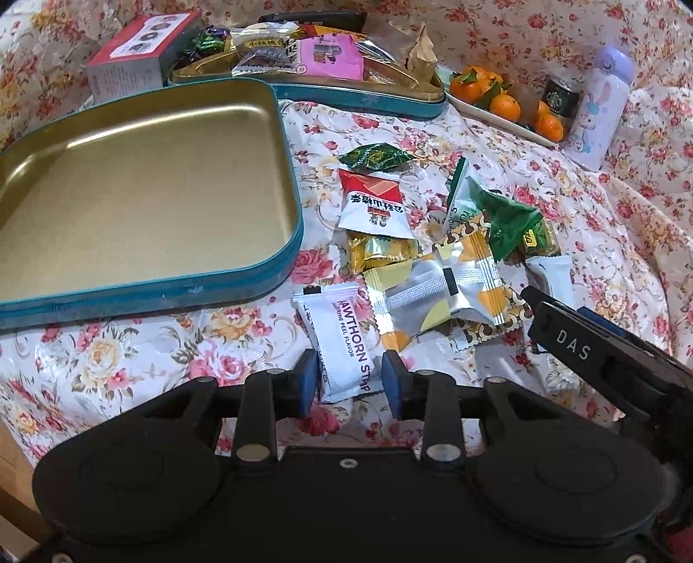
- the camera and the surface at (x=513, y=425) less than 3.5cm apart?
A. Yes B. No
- B.
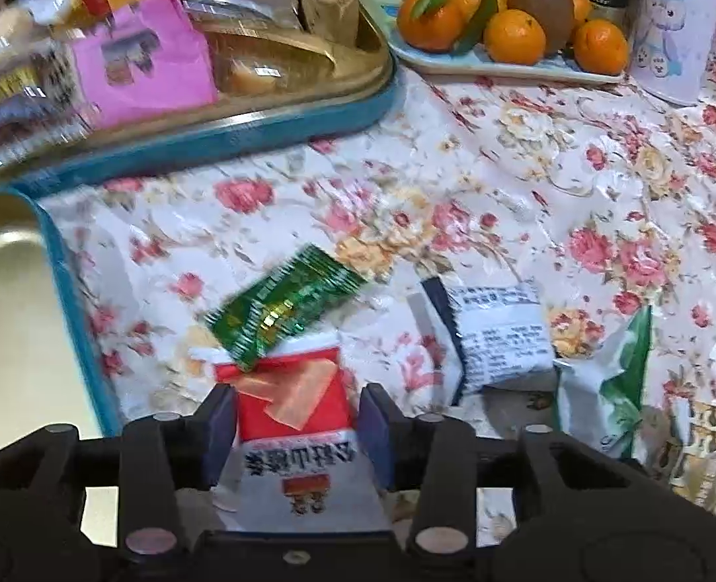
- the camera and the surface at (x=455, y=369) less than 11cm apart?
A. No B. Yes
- A.
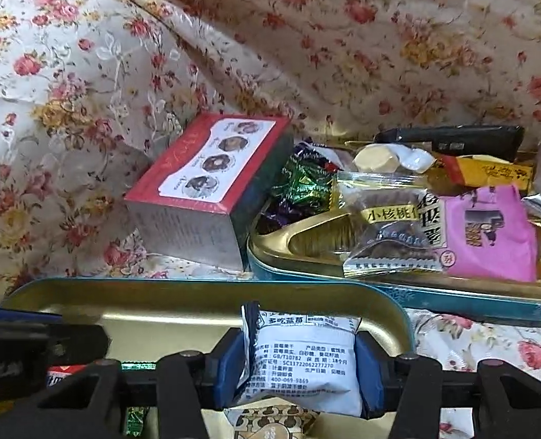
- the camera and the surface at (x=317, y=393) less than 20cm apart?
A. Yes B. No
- A.
